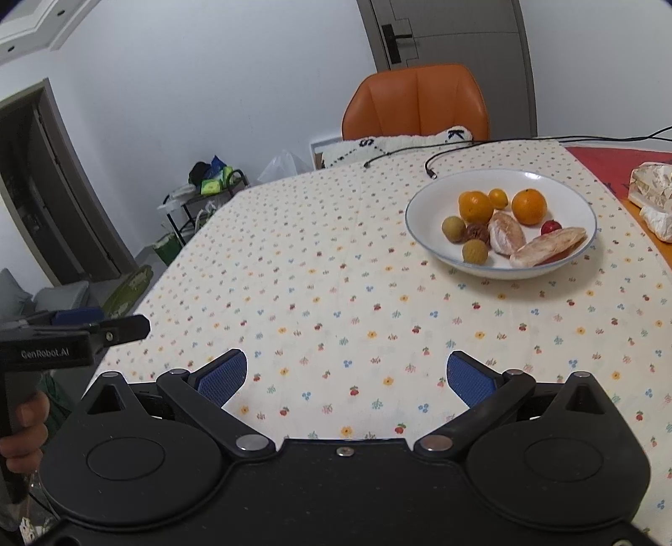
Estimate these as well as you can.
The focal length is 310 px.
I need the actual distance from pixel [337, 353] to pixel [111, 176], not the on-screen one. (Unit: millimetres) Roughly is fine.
2823mm.

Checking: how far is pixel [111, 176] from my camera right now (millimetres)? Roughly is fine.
2030mm.

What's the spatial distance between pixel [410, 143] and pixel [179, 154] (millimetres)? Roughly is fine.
1785mm.

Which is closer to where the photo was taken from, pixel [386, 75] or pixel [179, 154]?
Pixel [386, 75].

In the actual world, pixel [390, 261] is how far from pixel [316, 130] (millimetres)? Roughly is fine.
1636mm.

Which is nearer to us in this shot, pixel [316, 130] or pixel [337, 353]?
Pixel [337, 353].

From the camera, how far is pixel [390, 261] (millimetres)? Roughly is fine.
326mm.

